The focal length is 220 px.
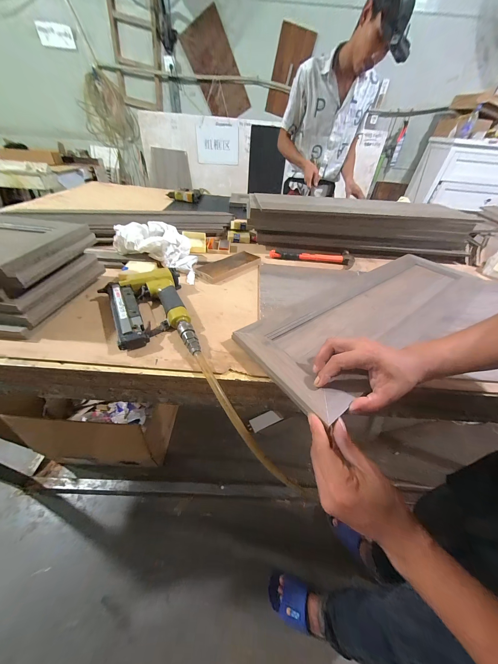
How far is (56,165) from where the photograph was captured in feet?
5.21

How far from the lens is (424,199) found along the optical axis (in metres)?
2.00

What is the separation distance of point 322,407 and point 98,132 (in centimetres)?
280.6

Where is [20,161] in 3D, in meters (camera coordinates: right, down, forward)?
(-1.572, -1.173, 1.501)

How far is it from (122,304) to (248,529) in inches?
36.65

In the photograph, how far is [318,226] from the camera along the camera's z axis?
643 mm

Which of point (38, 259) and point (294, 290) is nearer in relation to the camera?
point (38, 259)

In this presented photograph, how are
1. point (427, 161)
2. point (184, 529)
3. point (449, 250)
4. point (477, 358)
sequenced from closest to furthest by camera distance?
point (477, 358) < point (449, 250) < point (184, 529) < point (427, 161)

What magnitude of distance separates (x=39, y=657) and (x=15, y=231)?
1090 millimetres

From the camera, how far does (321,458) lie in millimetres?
227

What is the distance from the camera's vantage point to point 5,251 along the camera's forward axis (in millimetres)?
360

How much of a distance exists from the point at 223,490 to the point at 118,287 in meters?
0.87

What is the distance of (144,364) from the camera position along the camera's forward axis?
327mm

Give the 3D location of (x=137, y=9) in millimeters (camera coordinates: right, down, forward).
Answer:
(-703, -2029, 1369)

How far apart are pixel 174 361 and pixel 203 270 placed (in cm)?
27.8

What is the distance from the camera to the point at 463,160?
1.84 metres

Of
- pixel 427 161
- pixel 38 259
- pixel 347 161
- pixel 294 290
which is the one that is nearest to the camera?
pixel 38 259

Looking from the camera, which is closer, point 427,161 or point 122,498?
point 122,498

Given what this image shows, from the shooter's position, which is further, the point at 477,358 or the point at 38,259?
the point at 38,259

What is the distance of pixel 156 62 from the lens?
1.61 metres

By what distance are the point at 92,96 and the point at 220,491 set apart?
2874 mm

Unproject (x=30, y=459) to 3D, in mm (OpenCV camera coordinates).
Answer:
(-895, 523, 893)

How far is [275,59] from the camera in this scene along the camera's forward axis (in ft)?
5.94
